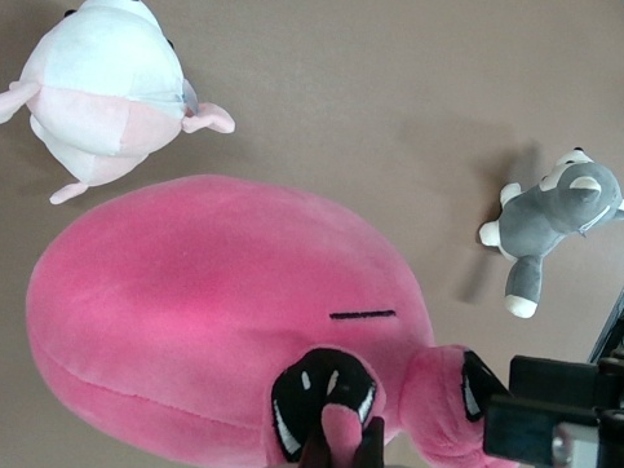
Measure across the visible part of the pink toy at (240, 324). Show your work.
Real size ≈ 17.2 cm
Endpoints: (27, 300), (468, 350)
Apparent size = √((468 - 27)² + (350 - 300)²) = 444 px
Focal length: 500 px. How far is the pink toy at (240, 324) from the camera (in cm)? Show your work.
Distance from the camera = focal length × real size / apparent size = 500 × 17.2 / 444 = 19.4 cm
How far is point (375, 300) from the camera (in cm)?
20.9
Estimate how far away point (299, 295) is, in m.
0.202
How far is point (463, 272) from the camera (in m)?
0.828
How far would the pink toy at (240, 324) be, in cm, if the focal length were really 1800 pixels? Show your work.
Distance from the camera = focal length × real size / apparent size = 1800 × 17.2 / 444 = 69.7 cm
